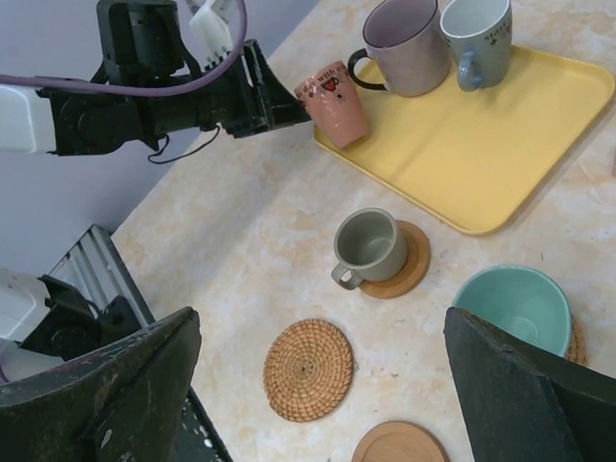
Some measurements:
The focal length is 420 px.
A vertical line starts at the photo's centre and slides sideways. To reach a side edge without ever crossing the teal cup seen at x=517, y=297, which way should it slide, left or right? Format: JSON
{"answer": "left"}
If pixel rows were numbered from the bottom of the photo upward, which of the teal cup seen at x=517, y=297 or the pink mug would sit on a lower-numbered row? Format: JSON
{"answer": "the teal cup"}
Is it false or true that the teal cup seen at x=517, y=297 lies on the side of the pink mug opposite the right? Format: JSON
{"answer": "false"}
